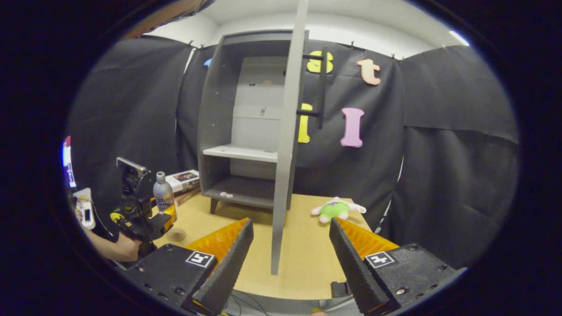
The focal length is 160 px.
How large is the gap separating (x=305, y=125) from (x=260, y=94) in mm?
337

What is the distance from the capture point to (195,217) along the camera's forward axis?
589mm

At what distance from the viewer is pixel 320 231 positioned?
23.24 inches

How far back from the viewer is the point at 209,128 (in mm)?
557

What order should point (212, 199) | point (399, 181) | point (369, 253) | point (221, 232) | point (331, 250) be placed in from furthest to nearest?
point (399, 181)
point (212, 199)
point (331, 250)
point (221, 232)
point (369, 253)

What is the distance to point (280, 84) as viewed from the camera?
698 millimetres

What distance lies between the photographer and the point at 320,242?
1.688ft

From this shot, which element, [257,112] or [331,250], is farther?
[257,112]

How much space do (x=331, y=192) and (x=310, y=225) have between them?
0.368m

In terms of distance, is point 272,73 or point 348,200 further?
point 348,200

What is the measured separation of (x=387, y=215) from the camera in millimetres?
886

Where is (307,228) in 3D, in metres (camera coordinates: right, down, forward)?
(0.113, 0.356, 0.613)

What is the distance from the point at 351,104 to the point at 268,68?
0.552 metres

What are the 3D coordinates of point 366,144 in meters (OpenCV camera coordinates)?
(0.533, -0.101, 0.851)

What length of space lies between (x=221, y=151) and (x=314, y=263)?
574mm

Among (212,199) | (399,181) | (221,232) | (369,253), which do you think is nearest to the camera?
(369,253)

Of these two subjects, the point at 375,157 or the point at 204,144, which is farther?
the point at 375,157

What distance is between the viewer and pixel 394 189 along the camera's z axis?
0.858 m

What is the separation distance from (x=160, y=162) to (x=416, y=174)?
1696 millimetres

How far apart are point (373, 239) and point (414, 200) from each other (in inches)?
39.09

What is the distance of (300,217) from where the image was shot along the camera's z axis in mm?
690

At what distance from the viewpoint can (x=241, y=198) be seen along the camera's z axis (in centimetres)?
59.0

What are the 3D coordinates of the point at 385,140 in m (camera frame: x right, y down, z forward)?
(0.679, -0.140, 0.831)
